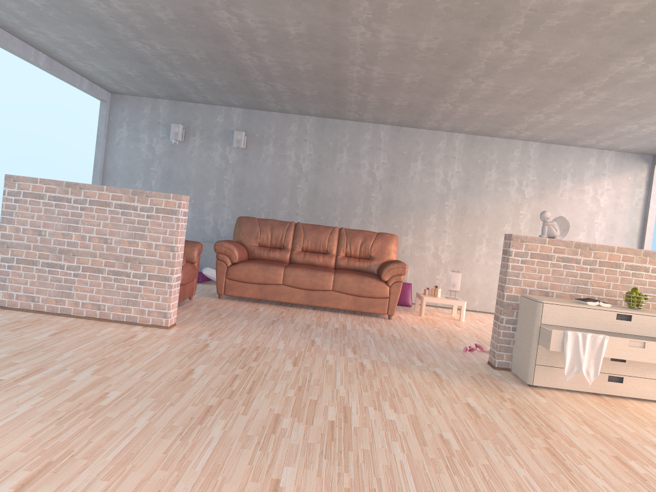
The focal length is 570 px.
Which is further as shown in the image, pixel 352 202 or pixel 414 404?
pixel 352 202

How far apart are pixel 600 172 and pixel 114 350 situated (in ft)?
22.8

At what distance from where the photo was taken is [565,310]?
392 centimetres

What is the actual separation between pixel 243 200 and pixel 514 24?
194 inches

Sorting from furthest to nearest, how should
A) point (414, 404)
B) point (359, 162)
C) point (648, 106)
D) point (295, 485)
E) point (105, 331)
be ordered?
point (359, 162) > point (648, 106) > point (105, 331) > point (414, 404) > point (295, 485)

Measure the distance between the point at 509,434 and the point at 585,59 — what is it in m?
3.04

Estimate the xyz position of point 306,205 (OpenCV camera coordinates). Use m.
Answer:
(-0.30, -0.57, 8.05)

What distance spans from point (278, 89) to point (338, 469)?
204 inches

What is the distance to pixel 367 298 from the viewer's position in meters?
6.33

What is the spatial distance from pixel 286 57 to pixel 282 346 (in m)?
2.70

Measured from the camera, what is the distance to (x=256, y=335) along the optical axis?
4622 mm

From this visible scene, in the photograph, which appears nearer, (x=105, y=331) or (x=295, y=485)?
(x=295, y=485)

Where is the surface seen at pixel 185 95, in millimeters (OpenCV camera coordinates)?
(-1900, -2011, 7572)

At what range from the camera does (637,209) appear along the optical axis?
7.94 metres

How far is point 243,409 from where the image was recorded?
9.16ft

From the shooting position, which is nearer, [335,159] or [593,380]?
[593,380]

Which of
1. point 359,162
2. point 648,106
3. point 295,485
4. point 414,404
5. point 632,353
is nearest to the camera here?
point 295,485

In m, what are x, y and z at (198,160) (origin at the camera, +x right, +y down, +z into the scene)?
(-1.83, -1.22, 8.07)

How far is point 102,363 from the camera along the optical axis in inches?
130

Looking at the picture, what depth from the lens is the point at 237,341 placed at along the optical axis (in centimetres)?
430

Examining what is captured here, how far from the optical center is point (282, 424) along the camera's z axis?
8.70ft

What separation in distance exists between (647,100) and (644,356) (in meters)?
2.78

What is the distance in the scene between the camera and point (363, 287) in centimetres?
629
